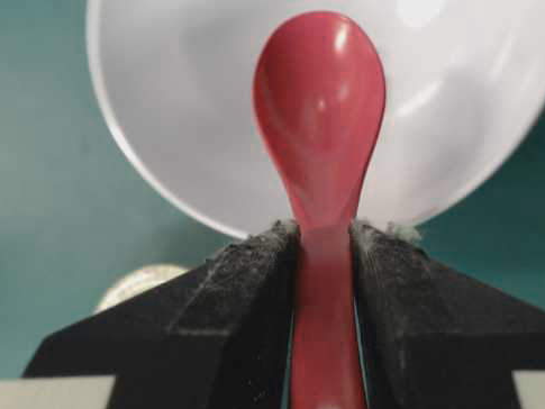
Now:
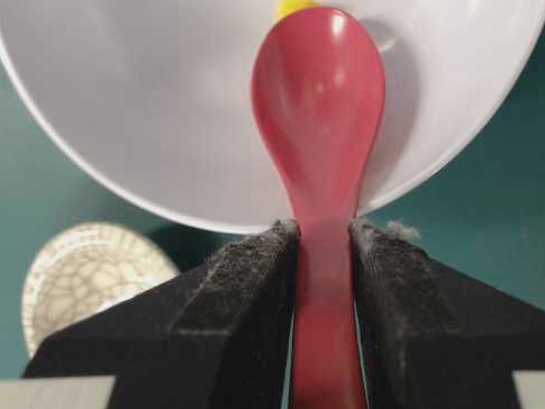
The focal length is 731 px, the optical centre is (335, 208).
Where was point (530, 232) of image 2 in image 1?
out of view
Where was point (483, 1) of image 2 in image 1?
[508, 58]
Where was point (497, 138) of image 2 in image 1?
[523, 193]
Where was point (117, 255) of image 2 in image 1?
hidden
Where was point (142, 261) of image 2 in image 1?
hidden
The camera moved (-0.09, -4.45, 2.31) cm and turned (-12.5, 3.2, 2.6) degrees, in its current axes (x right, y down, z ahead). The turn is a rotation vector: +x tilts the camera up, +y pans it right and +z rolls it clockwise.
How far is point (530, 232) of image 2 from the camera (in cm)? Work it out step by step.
In image 1: out of view, so can't triangulate
Estimated depth ≈ 24.6 cm
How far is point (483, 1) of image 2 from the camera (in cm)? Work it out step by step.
In image 1: (508, 58)
Lens distortion: small
With the camera's turn undone = (508, 58) rotated by (12.5, -3.2, -2.6) degrees = (465, -123)
Disparity in y = -123 − 1 = -124 px
Pixels from centre = -123 − 208 = -331 px
Depth = (focal length × move down − pixels from centre × move ahead) ÷ disparity = (731 × (-4.45) − (-331) × 2.31) ÷ (-124) = (-3252.95 − (-764.61)) ÷ (-124) = -2488.34 ÷ (-124) = 20.1 cm
